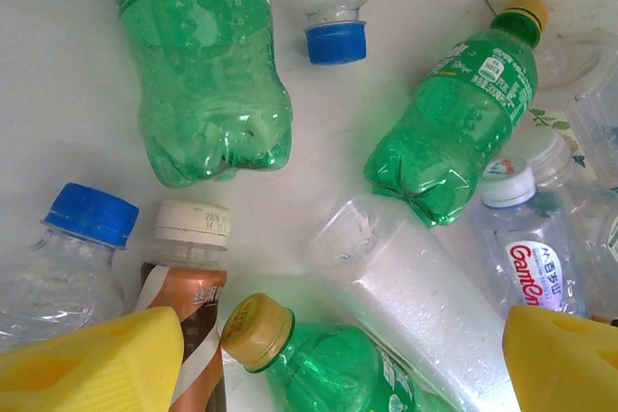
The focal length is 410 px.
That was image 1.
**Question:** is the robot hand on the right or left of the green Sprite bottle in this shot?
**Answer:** left

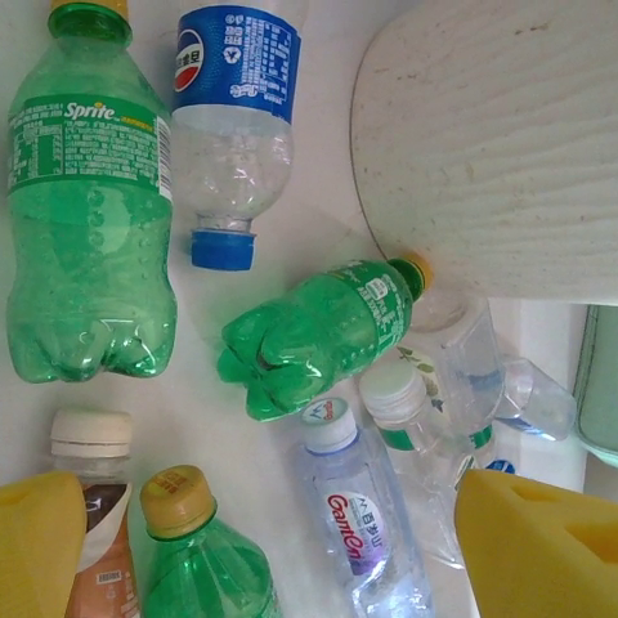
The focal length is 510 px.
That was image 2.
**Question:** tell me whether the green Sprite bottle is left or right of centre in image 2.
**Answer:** left

